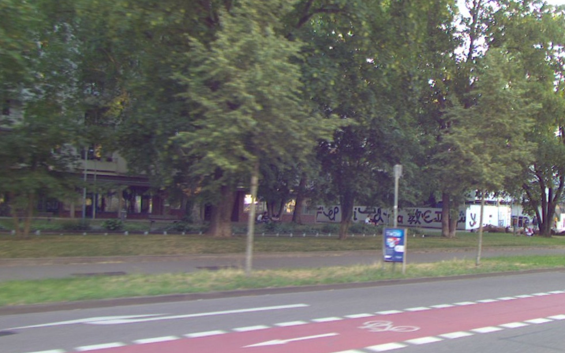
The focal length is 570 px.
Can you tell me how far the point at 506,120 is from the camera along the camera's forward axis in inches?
705

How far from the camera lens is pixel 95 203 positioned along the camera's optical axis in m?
54.5

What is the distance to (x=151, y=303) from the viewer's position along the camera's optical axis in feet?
33.8

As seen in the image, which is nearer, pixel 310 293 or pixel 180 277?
pixel 310 293

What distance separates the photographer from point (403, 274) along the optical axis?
1467 cm

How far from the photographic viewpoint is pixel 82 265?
1470cm

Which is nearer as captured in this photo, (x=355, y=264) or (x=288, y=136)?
(x=288, y=136)

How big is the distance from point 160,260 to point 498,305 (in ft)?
31.6

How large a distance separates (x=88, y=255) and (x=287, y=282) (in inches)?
238

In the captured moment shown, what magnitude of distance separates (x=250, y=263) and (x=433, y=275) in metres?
5.22

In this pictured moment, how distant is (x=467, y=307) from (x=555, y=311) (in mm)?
1459

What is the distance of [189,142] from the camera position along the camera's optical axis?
1318 centimetres

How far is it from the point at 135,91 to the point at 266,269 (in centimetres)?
611

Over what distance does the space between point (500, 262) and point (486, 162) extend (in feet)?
10.5

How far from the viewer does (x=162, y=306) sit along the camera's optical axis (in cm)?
978

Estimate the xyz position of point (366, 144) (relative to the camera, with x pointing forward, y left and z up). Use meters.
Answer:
(23.41, -3.44, 1.25)

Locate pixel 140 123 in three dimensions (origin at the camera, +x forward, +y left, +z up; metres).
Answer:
(20.11, 4.83, 1.72)

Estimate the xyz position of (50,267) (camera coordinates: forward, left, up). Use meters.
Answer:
(14.03, 5.56, -2.12)

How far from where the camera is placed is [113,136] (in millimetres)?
19260

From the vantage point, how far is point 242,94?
1244 cm

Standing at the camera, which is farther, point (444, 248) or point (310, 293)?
point (444, 248)

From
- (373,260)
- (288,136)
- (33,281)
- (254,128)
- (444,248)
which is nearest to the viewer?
(33,281)

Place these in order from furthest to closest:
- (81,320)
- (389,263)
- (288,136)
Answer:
1. (389,263)
2. (288,136)
3. (81,320)
